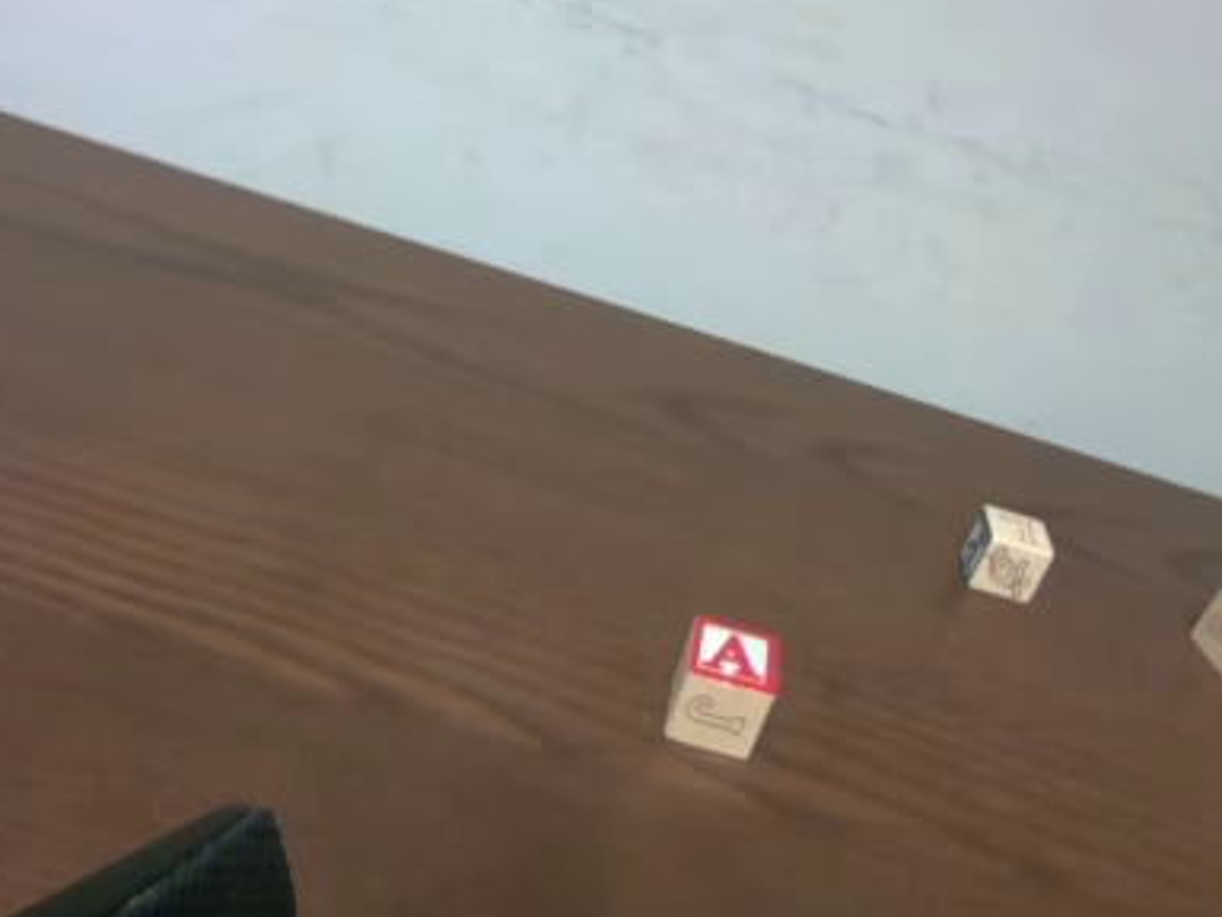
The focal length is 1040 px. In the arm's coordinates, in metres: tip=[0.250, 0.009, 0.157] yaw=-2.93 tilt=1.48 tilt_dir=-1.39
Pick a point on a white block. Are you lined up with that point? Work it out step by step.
White block: at (1010, 549)
Spot straight below the gripper: below the picture
Offset right in the picture ≈ 0.163 m
Offset up in the picture ≈ 0.316 m
Picture right, in the arm's axes = (cos(yaw), sin(yaw)) = (cos(-2.93), sin(-2.93)) = (-0.978, -0.210)
Picture up, in the arm's axes = (-sin(yaw), cos(yaw)) = (0.210, -0.978)
Move = offset right * picture right + offset up * picture up = 0.163 * (-0.978, -0.210) + 0.316 * (0.210, -0.978) = (-0.093, -0.343) m
Goal = tip + move = (0.250, 0.009) + (-0.093, -0.343) = (0.157, -0.334) m
Distance to move = sqrt((-0.093)^2 + (-0.343)^2) = 0.355 m
Lined up (within 0.02 m)? 0.355 >= 0.02, so no
